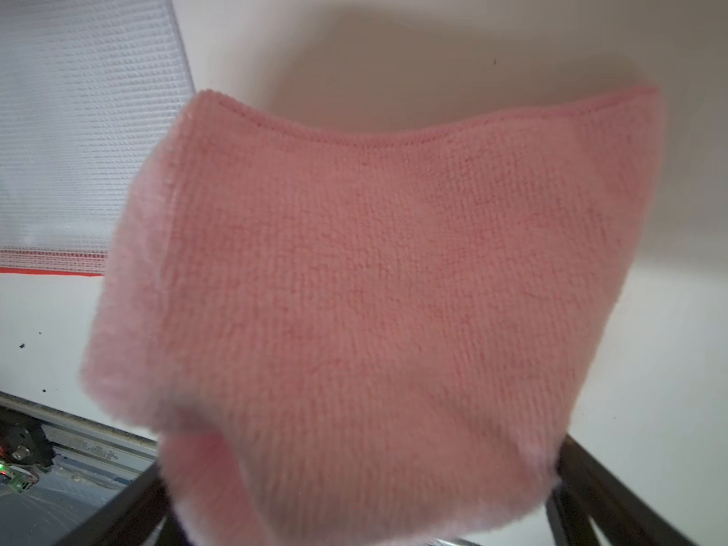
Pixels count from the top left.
1. how about the cloth located at x=381, y=283, is it farther than 100 millimeters from the camera
nope
2. How much distance lies between the cloth located at x=381, y=283 and pixel x=305, y=203, point to point? (in mm)
29 millimeters
3. Camera distance of pixel x=98, y=427? (in mm)
293 millimeters
4. Say the depth of pixel x=640, y=444. (in mm)
160 millimeters
5. i need the depth for pixel x=305, y=203
(in mm)
84 millimeters
6. Any idea how far pixel x=576, y=233 is from pixel x=600, y=405? (in mm)
111 millimeters
